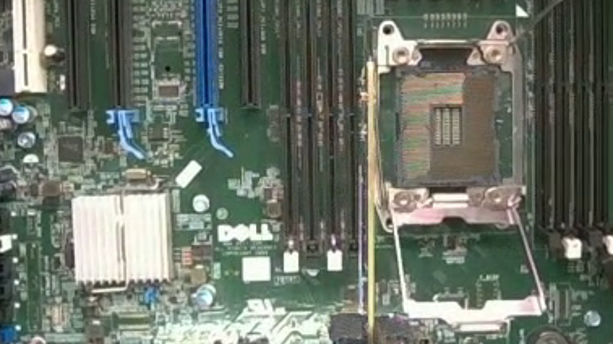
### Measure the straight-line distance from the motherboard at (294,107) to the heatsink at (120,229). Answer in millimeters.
101 millimeters

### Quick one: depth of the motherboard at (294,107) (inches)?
12.2 inches

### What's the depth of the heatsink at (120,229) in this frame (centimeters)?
30.2 centimeters

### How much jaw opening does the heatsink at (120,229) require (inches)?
1.8 inches

